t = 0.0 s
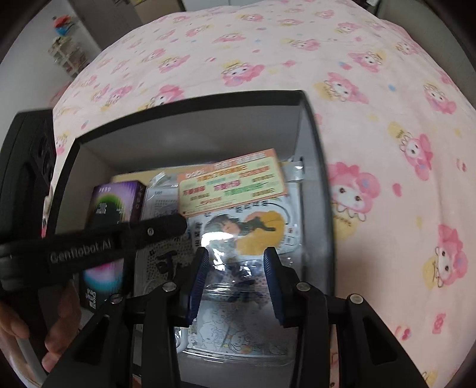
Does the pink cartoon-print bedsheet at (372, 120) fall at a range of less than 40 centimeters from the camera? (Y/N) Y
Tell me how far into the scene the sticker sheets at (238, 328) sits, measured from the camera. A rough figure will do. 14 centimeters
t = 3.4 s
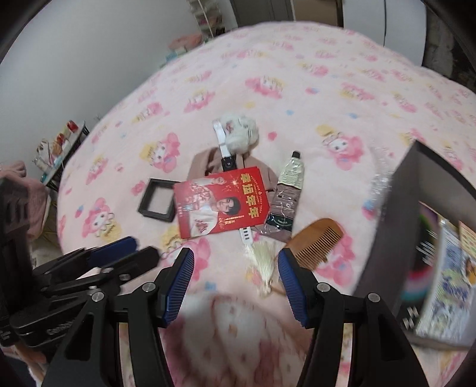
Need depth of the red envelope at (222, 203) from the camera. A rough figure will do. 27 centimeters
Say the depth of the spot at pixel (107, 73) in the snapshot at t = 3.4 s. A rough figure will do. 103 centimeters
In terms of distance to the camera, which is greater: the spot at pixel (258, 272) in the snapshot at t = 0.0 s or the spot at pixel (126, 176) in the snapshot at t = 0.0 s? The spot at pixel (126, 176) in the snapshot at t = 0.0 s
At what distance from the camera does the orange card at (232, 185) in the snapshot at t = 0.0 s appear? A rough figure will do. 17 centimeters
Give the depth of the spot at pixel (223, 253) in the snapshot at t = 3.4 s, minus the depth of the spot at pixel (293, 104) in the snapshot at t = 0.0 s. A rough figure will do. 10 centimeters
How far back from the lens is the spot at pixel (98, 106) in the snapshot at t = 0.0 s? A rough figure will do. 36 centimeters
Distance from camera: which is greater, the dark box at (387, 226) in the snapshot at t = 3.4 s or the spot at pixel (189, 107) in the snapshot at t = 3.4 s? The spot at pixel (189, 107) in the snapshot at t = 3.4 s
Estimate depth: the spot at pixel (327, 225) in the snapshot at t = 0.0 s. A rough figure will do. 10 centimeters
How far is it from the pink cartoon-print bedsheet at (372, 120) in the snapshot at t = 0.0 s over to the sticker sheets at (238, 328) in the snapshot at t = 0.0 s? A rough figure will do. 33 centimeters
